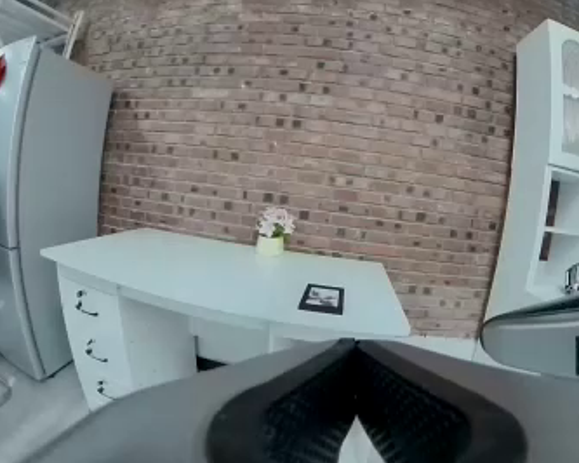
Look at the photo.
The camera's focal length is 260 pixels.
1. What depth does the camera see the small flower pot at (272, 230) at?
Close to 1.033 m.
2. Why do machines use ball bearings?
They reduce friction between moving parts so that they turn smoothly.
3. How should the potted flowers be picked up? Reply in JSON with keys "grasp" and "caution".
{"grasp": "grip the pot from the sides", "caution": "avoid squeezing the petals and keep it upright"}
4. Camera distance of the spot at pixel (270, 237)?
It's about 1.061 m away.
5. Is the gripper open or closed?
It looks closed, or nearly so.
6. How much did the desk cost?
Can't tell from a photo.
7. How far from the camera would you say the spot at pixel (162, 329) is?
Its depth is about 1.027 m.
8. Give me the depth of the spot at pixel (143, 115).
Roughly 1.286 m from the viewpoint.
